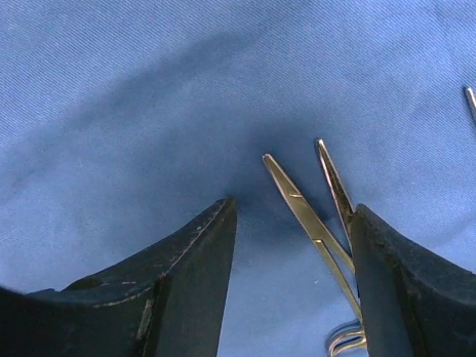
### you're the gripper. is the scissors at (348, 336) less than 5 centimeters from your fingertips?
nope

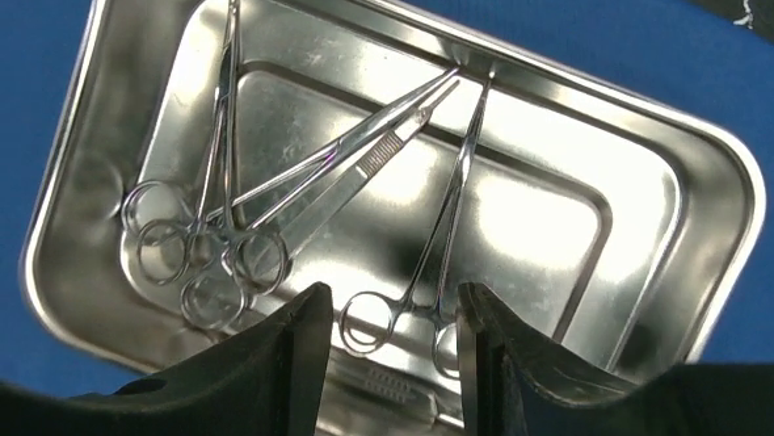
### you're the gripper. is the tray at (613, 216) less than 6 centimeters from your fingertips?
nope

